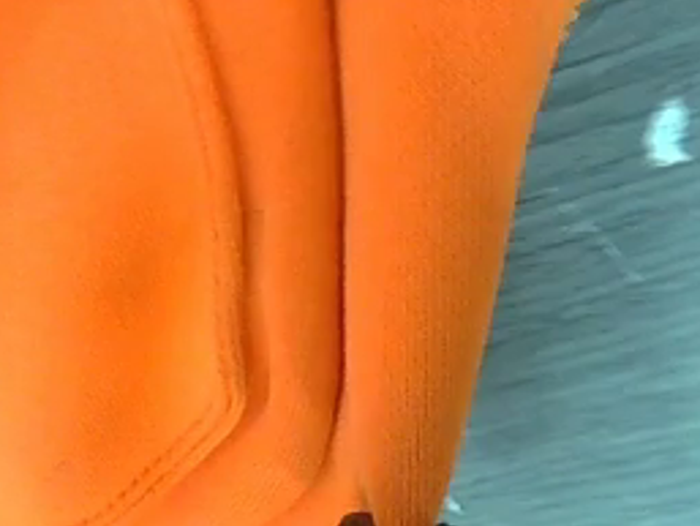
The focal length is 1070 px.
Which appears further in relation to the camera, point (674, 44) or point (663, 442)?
point (663, 442)

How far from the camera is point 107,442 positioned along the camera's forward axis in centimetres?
15.5

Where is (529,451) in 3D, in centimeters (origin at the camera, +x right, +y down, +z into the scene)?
(3.0, 3.1, 17.4)

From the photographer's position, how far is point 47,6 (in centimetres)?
14.0

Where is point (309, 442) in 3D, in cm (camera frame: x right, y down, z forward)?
(-0.6, 2.6, 15.4)

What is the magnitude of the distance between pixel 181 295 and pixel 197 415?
18 millimetres

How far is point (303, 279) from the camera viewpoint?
5.71 inches

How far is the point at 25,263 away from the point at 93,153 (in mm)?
18

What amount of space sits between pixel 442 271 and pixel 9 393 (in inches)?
2.65

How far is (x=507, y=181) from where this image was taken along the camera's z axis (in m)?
0.130

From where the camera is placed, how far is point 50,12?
0.461ft

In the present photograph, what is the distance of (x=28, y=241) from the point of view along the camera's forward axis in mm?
148

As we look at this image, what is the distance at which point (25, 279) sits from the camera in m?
0.149

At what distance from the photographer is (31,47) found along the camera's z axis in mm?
142

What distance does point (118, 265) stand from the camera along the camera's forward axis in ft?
0.485

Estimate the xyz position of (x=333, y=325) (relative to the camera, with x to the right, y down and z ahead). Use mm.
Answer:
(-2, 9, 148)

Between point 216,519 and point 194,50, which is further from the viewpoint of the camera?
point 216,519

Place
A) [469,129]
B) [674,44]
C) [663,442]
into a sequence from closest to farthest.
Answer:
1. [469,129]
2. [674,44]
3. [663,442]

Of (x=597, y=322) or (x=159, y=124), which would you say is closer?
(x=159, y=124)

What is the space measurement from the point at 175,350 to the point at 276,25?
4.6 cm

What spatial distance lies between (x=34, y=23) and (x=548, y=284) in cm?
8.0

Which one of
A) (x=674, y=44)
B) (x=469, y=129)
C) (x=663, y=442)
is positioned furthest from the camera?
(x=663, y=442)
